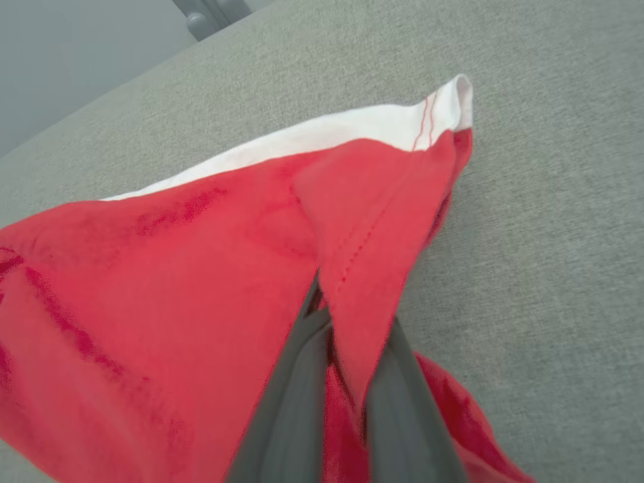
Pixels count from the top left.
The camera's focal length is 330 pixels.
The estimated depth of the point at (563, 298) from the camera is 4.8in.
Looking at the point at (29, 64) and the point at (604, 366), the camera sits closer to the point at (604, 366).
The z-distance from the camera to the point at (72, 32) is 21.2in.
